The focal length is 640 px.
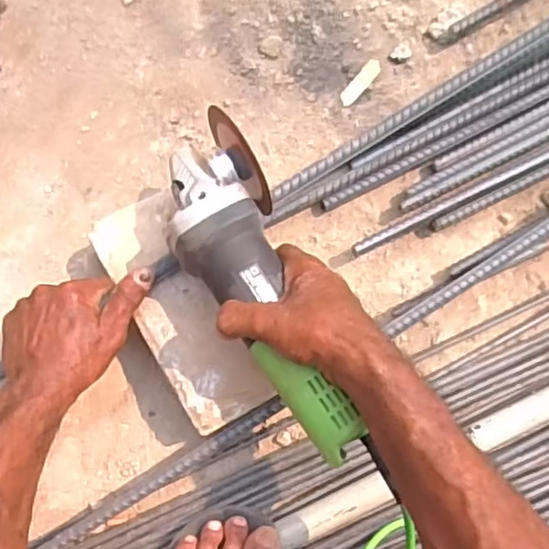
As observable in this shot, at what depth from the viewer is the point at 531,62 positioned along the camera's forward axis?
26.41 inches

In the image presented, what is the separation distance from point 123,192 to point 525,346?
438 millimetres

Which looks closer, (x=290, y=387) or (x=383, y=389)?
(x=383, y=389)

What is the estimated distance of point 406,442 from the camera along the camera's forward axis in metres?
0.37

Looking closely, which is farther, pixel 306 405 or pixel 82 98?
pixel 82 98

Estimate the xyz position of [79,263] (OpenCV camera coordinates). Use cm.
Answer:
(-19.3, -1.0, 64.4)

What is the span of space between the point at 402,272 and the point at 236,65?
0.28 meters

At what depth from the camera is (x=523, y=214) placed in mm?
677

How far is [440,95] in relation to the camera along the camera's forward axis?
0.58 m

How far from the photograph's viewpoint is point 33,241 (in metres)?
0.64

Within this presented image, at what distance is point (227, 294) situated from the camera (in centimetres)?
47.6

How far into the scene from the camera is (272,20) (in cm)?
68.6

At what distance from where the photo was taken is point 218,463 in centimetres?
62.2

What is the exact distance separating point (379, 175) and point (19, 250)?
36.6 centimetres

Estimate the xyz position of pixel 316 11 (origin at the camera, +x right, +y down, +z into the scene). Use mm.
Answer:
(45, -271, 685)

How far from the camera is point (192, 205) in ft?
1.59

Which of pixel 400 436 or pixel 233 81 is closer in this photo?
pixel 400 436

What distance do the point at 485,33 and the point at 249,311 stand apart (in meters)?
0.44

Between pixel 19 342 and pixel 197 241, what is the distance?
165 millimetres

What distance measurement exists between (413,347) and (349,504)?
0.17 meters

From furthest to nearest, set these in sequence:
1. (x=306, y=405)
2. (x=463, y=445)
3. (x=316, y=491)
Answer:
(x=316, y=491)
(x=306, y=405)
(x=463, y=445)

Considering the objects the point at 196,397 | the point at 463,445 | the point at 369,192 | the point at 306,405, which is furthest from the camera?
the point at 369,192

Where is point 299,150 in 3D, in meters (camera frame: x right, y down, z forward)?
(0.027, -0.128, 0.677)
